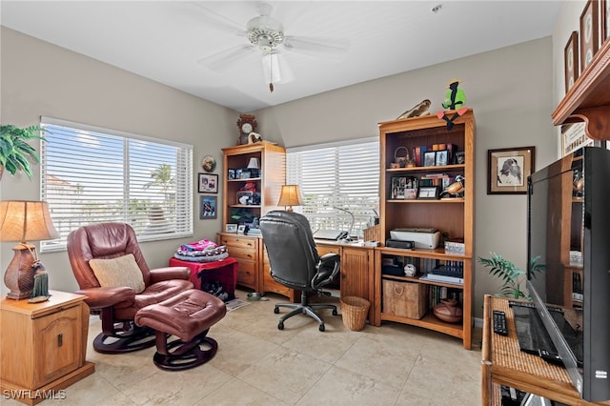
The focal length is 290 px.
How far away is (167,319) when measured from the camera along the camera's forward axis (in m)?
1.99

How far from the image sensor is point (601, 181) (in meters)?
0.76

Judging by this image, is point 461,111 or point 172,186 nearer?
point 461,111

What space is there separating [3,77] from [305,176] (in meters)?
3.08

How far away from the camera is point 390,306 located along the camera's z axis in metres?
2.81

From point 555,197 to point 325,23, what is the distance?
2052mm

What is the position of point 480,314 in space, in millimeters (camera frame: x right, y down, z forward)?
(1734, 1104, 2820)

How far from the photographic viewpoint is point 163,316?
6.60 feet

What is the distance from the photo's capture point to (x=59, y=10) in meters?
2.21

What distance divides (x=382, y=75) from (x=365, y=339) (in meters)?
2.81

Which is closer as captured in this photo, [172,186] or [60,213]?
[60,213]

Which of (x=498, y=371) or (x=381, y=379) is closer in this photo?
(x=498, y=371)

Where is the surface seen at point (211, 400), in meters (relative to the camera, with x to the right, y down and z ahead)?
(-0.58, 1.22, 1.76)

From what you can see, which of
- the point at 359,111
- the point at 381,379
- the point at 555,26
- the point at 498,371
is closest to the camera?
the point at 498,371

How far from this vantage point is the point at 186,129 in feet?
12.6

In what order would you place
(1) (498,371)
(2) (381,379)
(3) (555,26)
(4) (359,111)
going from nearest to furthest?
(1) (498,371)
(2) (381,379)
(3) (555,26)
(4) (359,111)

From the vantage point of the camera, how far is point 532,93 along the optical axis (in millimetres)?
2582

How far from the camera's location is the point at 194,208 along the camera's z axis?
3951 millimetres

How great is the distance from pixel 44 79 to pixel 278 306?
123 inches

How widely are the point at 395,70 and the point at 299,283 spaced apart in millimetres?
2498

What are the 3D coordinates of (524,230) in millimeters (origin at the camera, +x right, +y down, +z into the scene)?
(2004, 248, 2609)

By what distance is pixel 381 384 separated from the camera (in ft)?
6.33

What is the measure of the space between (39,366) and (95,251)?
1009mm
